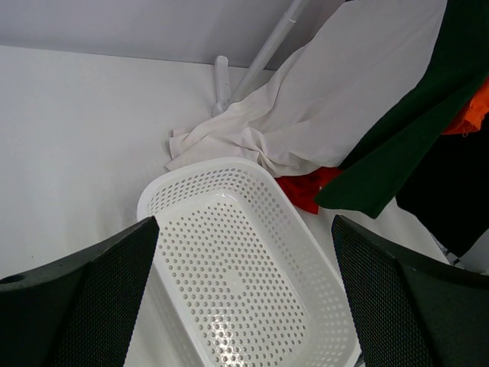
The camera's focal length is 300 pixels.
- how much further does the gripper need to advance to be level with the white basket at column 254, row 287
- About 0.101 meters.
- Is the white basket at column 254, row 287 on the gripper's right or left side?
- Right.
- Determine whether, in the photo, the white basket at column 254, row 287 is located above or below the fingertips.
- Below.
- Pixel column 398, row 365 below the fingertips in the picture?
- Yes.
